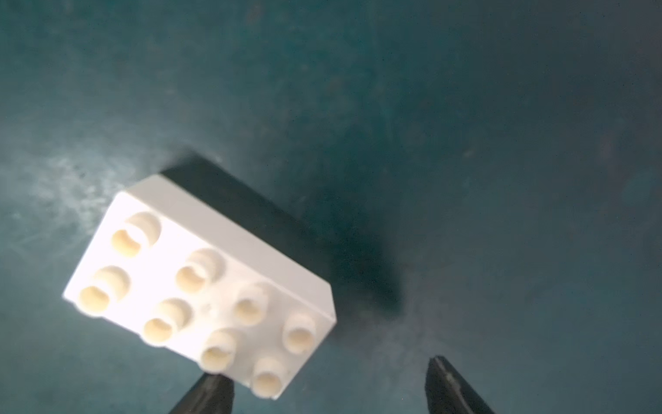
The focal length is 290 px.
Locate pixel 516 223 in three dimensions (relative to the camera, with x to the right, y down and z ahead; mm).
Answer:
(67, 6, 109)

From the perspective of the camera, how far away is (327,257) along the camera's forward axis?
4.01 inches

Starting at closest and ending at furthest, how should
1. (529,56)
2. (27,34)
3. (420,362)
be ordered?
1. (27,34)
2. (529,56)
3. (420,362)

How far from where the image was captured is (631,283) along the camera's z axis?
12.4cm

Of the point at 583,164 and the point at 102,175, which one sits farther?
the point at 583,164

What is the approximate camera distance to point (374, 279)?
10.7cm

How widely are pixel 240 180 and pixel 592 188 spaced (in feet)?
0.409

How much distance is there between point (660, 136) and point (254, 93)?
0.462 feet

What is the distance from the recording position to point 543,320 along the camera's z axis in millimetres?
123

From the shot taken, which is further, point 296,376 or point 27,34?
point 296,376

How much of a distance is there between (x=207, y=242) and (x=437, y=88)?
0.080 metres

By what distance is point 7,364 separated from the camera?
0.312 ft

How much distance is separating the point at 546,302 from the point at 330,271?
9.0 cm

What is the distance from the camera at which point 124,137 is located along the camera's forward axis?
8.3cm

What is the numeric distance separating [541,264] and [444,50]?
8.4 centimetres

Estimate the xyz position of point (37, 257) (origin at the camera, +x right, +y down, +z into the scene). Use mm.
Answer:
(-92, 15, 88)

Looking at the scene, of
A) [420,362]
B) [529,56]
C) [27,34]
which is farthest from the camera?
[420,362]

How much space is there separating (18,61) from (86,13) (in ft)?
0.072

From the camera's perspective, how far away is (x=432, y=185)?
3.96 inches

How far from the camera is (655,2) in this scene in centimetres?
9.6

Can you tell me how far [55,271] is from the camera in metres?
0.090

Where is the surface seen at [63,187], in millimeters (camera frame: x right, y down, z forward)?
(-80, -5, 84)

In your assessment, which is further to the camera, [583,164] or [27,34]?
[583,164]
